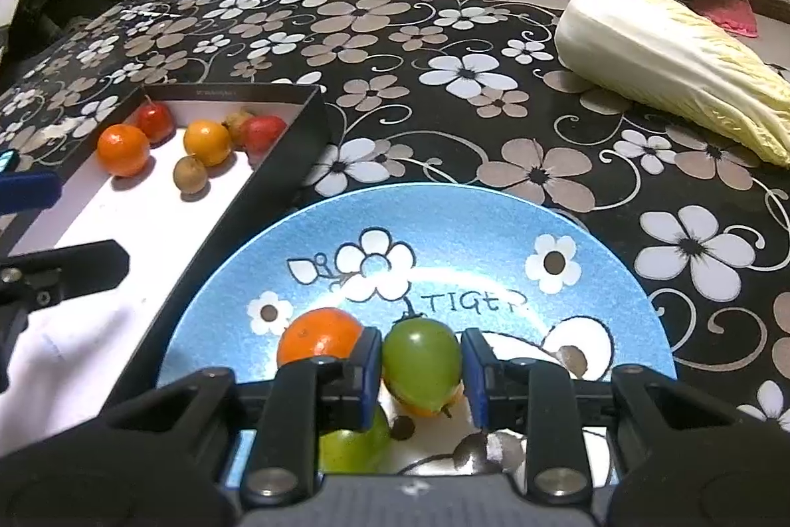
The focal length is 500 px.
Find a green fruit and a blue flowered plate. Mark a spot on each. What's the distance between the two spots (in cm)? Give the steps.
Green fruit: pixel (418, 355), depth ≈ 13.6 cm
Blue flowered plate: pixel (460, 256), depth ≈ 24.0 cm
Difference across the image ≈ 2.9 cm
Depth difference = 24.0 - 13.6 = 10.4 cm
Total distance = sqrt(difference across the image^2 + depth difference^2) = sqrt(2.9^2 + 10.4^2) = 10.8 cm
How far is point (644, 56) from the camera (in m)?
0.295
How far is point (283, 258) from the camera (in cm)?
23.3
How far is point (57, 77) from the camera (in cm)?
51.4
